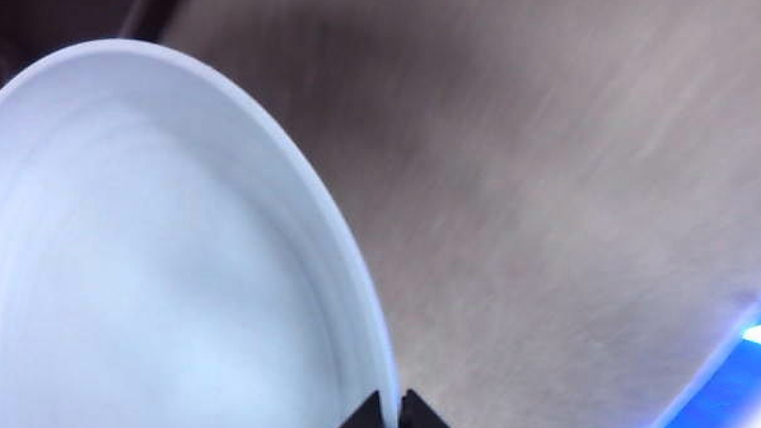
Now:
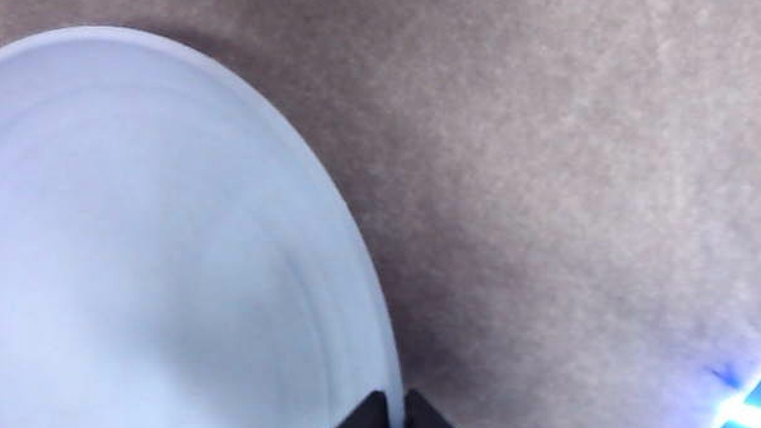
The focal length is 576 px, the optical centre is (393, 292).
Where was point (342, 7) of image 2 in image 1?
[517, 83]
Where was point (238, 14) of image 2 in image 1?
[450, 89]
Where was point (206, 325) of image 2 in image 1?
[439, 278]
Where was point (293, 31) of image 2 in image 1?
[485, 99]
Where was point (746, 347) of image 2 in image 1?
out of view
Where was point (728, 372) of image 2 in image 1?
out of view
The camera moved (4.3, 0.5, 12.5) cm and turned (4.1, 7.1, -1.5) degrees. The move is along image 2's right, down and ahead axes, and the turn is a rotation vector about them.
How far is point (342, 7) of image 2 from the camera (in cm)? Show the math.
Match in image 1: (517, 83)
Lens distortion: small
Corrected for the turn = (517, 83) rotated by (-4.1, -7.1, 1.5) degrees = (447, 134)
Disparity in y = 134 - 7 = 127 px
Pixels from centre = 134 - 292 = -158 px
Depth = (focal length * move down - pixels from centre * move ahead) / disparity = (576 * 0.5 - (-158) * 12.5) / 127 = (288 - (-1975)) / 127 = 2263 / 127 = 17.8 cm
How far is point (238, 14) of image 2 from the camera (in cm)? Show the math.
Match in image 1: (450, 89)
Lens distortion: small
Corrected for the turn = (450, 89) rotated by (-4.1, -7.1, 1.5) degrees = (383, 136)
Disparity in x = 383 - 238 = 145 px
Pixels from centre = 383 - 393 = -10 px
Depth = (focal length * move right - pixels from centre * move ahead) / disparity = (576 * 4.3 - (-10) * 12.5) / 145 = (2476.8 - (-125)) / 145 = 2601.8 / 145 = 17.9 cm
